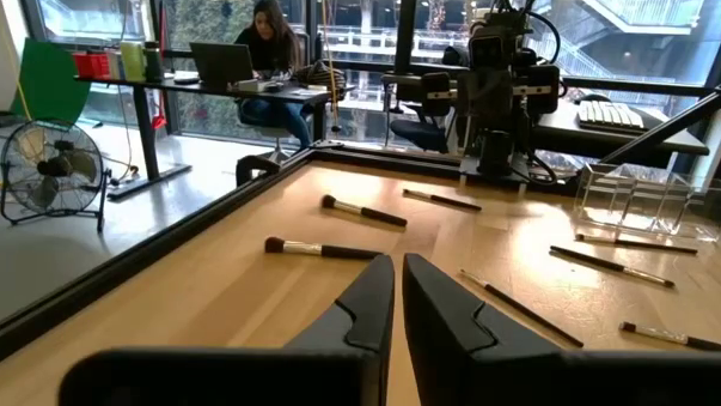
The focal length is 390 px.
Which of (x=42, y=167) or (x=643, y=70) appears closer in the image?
(x=42, y=167)

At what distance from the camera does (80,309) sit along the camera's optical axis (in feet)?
1.162

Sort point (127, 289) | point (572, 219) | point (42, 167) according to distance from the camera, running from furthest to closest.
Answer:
point (42, 167) → point (572, 219) → point (127, 289)

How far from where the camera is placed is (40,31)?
12.703 ft

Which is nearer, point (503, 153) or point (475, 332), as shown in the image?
point (475, 332)

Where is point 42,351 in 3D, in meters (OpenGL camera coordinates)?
(-0.253, -0.118, -0.308)

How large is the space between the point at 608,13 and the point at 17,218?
402.3cm

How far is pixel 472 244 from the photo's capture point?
51.0 centimetres

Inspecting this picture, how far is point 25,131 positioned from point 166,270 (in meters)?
2.534

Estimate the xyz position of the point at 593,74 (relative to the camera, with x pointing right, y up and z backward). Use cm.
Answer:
(167.4, 91.9, -274.6)

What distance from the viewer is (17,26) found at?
3779 mm

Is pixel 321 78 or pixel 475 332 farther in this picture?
pixel 321 78

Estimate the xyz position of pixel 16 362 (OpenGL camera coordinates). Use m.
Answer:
(-0.265, -0.122, -0.298)

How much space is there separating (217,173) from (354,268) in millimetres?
3080

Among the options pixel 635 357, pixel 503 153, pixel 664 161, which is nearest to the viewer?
pixel 635 357

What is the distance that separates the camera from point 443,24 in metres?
2.873

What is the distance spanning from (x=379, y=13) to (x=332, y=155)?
2.624 meters

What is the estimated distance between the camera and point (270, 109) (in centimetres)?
260.7

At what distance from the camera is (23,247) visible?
6.678ft

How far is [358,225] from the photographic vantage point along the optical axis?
1.792 feet

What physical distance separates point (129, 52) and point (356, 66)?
1578mm

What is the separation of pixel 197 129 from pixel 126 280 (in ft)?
12.385

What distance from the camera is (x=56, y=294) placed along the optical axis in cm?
34.8
